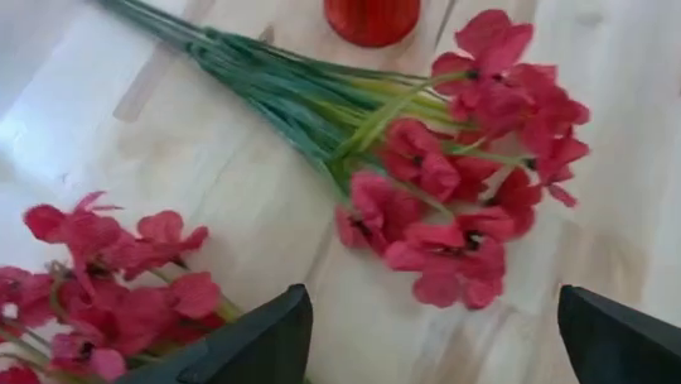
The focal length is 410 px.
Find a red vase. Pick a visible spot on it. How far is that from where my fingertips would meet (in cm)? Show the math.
Where the fingertips would meet: at (438, 302), depth ≈ 11.0 cm
Red vase: at (373, 23), depth ≈ 19.9 cm
Forward = object depth - fingertip depth = 19.9 - 11.0 = 8.9 cm
Right of the fingertips ≈ -2.3 cm
Down from the fingertips ≈ -12.1 cm
Total distance = √(forward² + right² + down²) = √(8.9² + (-2.3)² + (-12.1)²) = 15.2 cm
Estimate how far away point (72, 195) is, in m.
0.181
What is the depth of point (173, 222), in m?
0.169
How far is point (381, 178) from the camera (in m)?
0.156
